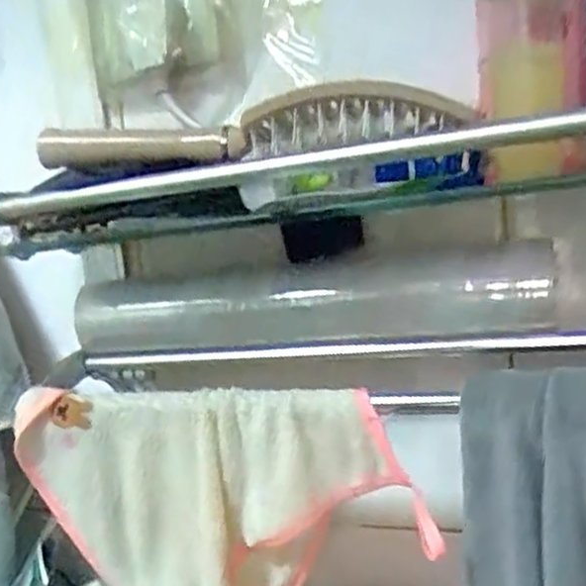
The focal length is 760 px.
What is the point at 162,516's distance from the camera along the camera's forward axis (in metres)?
0.437

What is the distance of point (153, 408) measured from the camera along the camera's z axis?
0.435 m

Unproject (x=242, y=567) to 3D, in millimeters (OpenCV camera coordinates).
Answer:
(-29, 159, 428)

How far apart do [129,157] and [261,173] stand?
108 millimetres

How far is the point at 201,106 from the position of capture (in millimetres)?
543

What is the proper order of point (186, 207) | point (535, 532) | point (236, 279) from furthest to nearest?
point (236, 279) → point (186, 207) → point (535, 532)

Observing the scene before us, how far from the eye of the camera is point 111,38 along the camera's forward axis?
0.532m

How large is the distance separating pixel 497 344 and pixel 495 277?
0.038 metres

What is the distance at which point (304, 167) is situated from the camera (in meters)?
0.391

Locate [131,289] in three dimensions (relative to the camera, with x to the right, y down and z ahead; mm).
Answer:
(-111, -2, 516)

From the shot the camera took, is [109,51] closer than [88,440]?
No

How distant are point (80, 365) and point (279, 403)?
0.184 metres

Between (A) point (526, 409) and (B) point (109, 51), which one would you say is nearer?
(A) point (526, 409)

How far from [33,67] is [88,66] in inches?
2.10

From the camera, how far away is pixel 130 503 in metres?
0.443

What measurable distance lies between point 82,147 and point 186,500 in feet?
0.723

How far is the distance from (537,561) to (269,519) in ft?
0.457

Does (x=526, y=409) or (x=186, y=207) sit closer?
(x=526, y=409)

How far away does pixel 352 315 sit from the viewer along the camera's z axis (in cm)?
46.2

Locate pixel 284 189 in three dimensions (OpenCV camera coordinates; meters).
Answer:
(-0.005, -0.053, 0.406)

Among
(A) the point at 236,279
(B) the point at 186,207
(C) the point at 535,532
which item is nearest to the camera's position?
(C) the point at 535,532

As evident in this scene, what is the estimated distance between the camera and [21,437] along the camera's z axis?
1.519ft

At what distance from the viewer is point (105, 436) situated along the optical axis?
446 millimetres
